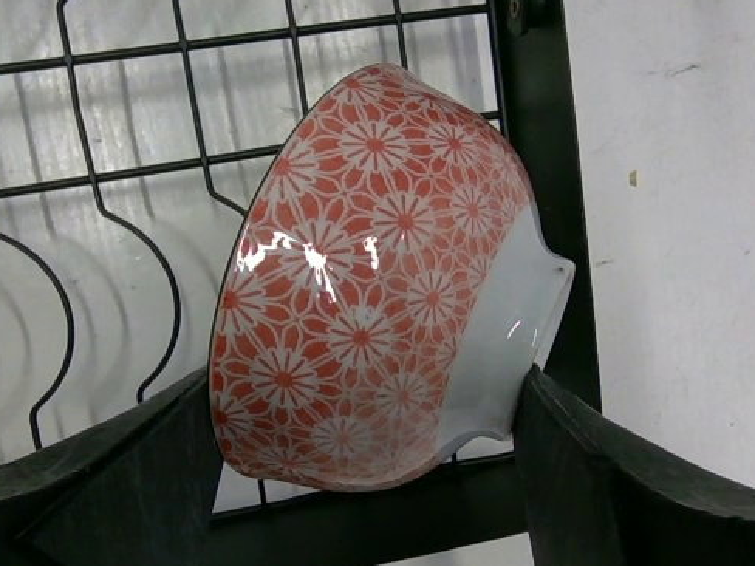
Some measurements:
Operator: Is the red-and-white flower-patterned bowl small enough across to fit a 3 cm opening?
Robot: No
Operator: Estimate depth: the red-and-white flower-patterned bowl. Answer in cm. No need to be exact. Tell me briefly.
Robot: The red-and-white flower-patterned bowl appears at a camera distance of 12 cm.
